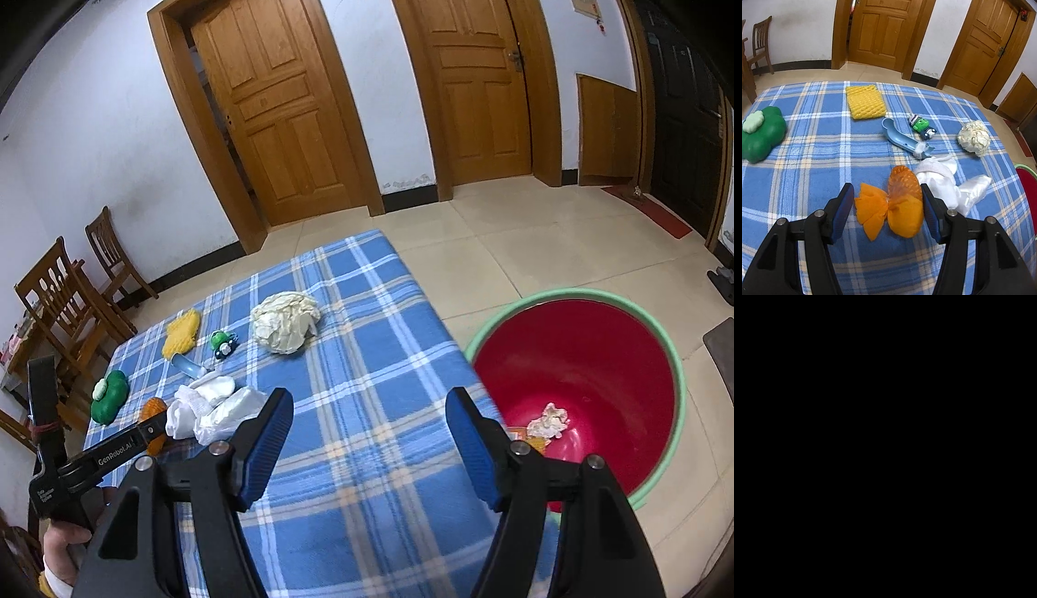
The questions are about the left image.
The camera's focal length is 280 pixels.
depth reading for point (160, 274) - 1817 mm.
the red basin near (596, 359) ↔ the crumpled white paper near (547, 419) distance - 135 mm.
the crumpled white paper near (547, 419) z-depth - 354 mm.
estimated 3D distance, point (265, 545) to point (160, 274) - 2376 mm.
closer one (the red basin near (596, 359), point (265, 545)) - Point (265, 545).
